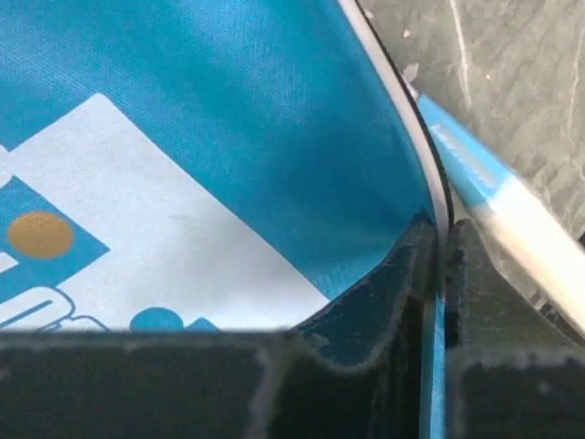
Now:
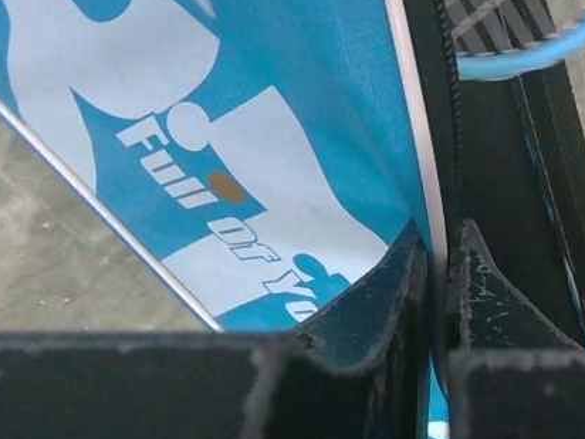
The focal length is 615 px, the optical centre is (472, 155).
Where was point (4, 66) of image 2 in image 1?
out of view
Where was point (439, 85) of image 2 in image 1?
moved
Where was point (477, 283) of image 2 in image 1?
on the gripper
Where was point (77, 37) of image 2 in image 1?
out of view
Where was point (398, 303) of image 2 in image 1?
on the gripper
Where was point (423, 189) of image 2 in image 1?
moved
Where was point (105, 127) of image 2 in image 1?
out of view
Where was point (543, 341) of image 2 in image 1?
on the gripper
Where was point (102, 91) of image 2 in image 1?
out of view
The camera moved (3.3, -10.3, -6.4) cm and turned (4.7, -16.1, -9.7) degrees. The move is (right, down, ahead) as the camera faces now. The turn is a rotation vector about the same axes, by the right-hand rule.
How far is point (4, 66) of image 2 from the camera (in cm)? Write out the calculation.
In image 1: out of view, so can't triangulate
Depth ≈ 20.8 cm
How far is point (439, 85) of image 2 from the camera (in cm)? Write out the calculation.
In image 1: it moved, so can't triangulate
Depth ≈ 10.6 cm
